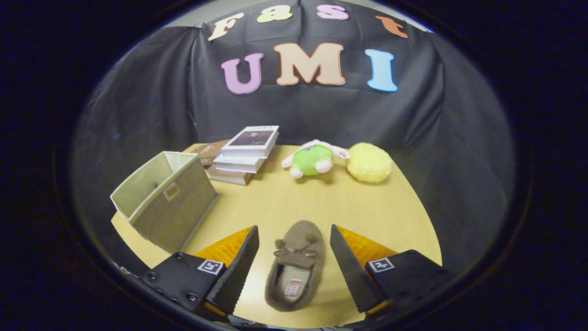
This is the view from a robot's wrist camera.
the small bow located at (296, 252) distance from lens (m)	0.215
camera-to-wooden table located at (285, 202) distance (m)	0.418
the round yellow plush located at (369, 162) depth value (m)	0.435
3D distance between the wooden table located at (285, 202) and the surface at (272, 140) (m)	0.294
the surface at (409, 158) minus the surface at (348, 81) depth (m)	0.111
the surface at (386, 114) distance to camera (m)	0.641
the surface at (396, 228) z distance from camera (m)	0.305
viewer distance to the surface at (189, 256) (m)	0.062
